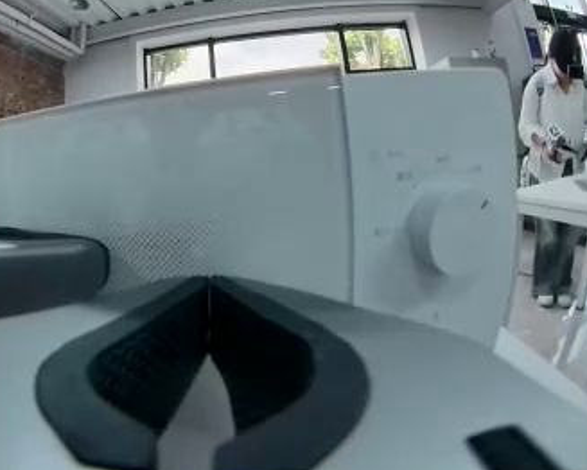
<question>the depth at the point at <227, 24>?
1) 4.4 m
2) 7.9 m
3) 1.3 m
4) 2.4 m</question>
<answer>4) 2.4 m</answer>
<question>distance from camera to the point at <183, 56>?
1) 2.6 m
2) 3.9 m
3) 5.9 m</question>
<answer>1) 2.6 m</answer>
<question>Range to the point at <42, 78>?
1) 1.0 m
2) 3.5 m
3) 6.5 m
4) 1.9 m</question>
<answer>4) 1.9 m</answer>
<question>What's the spatial distance between the point at <42, 78> and the point at <29, 78>?
1) 0.2 m
2) 0.1 m
3) 0.4 m
4) 0.6 m</question>
<answer>1) 0.2 m</answer>
